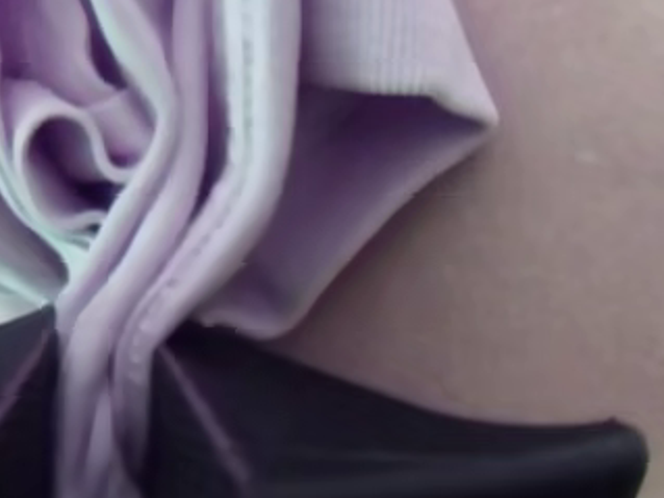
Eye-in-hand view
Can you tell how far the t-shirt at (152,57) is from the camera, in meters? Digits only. 0.081
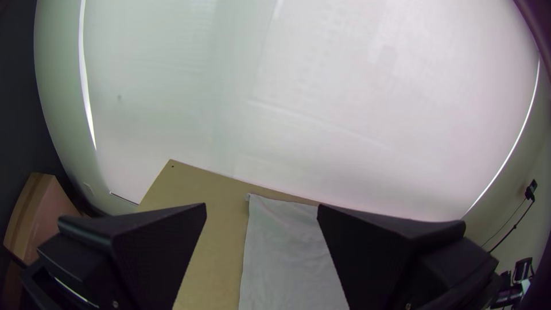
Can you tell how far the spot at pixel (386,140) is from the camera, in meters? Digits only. 0.467
